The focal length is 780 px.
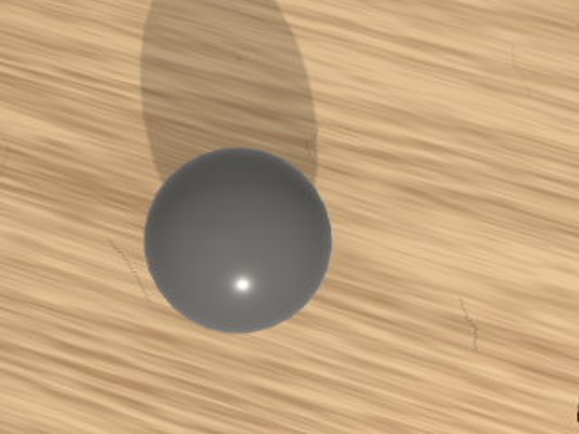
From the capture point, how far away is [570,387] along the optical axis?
6.92 inches

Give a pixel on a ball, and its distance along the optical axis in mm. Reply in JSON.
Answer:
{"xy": [237, 239], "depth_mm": 149}

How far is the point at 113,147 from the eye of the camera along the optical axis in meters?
0.195

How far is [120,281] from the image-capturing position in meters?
0.192

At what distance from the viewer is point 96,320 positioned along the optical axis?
19.2 centimetres

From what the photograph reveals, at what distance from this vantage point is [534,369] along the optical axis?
0.581 feet

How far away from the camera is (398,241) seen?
184 millimetres

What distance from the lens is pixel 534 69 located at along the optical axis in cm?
18.4
